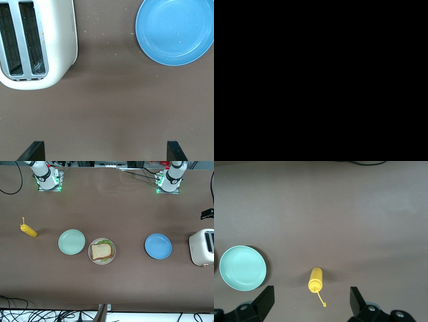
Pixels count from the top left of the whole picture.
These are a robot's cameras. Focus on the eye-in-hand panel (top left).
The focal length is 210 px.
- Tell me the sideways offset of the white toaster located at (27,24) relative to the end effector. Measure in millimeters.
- From here, 157 millimeters to the left.
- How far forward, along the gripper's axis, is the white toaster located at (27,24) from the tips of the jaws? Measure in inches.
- 8.7 inches ahead.
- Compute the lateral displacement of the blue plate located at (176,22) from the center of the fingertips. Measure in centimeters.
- That's 14.9 centimeters to the right.
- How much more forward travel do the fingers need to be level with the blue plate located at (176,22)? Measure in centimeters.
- Something like 35.5 centimeters.
